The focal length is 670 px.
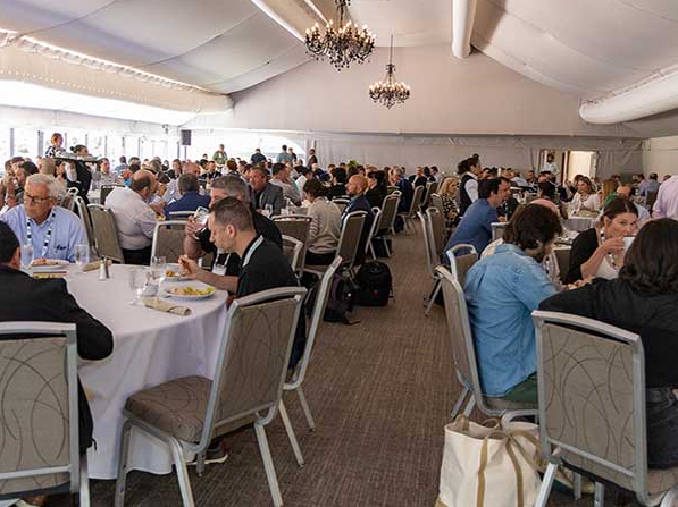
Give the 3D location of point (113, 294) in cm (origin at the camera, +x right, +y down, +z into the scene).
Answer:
(-103, 19, 305)

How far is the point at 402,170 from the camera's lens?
18.3 m

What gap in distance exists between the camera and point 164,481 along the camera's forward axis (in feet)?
9.65

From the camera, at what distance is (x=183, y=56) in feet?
46.0

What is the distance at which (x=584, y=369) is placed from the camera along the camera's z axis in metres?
2.19

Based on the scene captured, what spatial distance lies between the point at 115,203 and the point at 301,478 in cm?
330

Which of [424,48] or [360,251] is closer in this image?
[360,251]

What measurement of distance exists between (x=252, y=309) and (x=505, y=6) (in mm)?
10766

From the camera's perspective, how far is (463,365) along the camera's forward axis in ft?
9.98

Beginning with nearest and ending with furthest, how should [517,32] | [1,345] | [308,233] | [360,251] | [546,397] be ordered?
[1,345]
[546,397]
[308,233]
[360,251]
[517,32]

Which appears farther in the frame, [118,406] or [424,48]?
[424,48]

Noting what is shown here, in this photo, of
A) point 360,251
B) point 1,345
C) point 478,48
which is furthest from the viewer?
point 478,48

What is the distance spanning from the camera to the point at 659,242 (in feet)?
7.28

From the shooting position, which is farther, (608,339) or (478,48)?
(478,48)

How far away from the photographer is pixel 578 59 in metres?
12.5

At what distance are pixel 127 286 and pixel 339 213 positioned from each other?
335cm

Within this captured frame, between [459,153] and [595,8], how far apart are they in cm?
1173

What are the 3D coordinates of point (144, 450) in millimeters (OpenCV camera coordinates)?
(-800, 813, 2783)

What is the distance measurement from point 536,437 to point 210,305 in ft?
4.92

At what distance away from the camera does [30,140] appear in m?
15.7

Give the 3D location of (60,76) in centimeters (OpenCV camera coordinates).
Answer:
(-473, -301, 1125)

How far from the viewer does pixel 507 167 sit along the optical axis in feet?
66.3

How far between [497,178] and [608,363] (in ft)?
13.6
